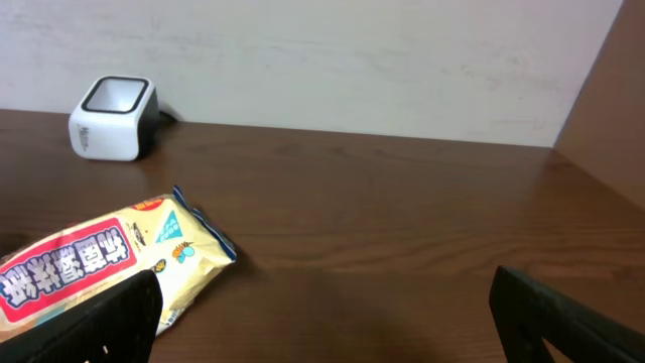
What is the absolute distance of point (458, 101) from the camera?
0.618 m

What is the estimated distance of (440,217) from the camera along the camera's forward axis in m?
0.426

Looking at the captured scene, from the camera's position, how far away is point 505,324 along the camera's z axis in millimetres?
89

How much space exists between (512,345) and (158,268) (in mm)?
244

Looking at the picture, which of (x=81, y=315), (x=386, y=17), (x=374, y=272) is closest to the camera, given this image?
(x=81, y=315)

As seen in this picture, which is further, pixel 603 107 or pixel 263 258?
pixel 603 107

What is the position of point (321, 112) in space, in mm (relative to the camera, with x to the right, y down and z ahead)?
(5, -126, 610)

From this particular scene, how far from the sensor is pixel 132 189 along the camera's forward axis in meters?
0.406

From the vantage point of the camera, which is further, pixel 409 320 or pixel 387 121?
pixel 387 121

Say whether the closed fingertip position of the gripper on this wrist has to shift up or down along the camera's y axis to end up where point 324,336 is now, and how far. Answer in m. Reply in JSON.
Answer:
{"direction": "down", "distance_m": 0.092}

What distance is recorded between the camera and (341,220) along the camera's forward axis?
39.7cm

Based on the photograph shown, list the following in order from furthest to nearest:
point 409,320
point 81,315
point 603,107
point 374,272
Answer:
point 603,107, point 374,272, point 409,320, point 81,315

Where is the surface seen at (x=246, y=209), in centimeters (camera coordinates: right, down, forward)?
(-8.8, 3.5, 39.6)

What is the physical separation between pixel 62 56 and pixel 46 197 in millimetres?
290

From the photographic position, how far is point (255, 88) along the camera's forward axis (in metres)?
0.578

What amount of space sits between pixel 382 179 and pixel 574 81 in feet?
1.476

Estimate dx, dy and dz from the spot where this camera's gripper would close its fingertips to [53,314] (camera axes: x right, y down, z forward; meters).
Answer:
(-0.173, 0.053, 0.116)

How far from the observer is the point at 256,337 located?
0.842 feet

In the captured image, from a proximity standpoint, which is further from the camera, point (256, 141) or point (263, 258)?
point (256, 141)

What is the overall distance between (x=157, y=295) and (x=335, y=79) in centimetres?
53.7

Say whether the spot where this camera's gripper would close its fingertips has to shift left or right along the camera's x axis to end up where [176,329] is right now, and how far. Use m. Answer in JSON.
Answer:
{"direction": "left", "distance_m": 0.112}

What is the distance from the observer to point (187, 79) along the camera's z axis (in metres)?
0.562

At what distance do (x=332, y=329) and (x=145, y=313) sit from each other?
212 millimetres

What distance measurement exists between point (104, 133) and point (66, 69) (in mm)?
212

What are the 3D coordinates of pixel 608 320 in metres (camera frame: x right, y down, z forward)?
(0.057, 0.028, 0.064)

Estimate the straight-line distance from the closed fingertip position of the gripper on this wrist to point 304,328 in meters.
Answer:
0.194

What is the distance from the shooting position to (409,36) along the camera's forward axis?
1.818 feet
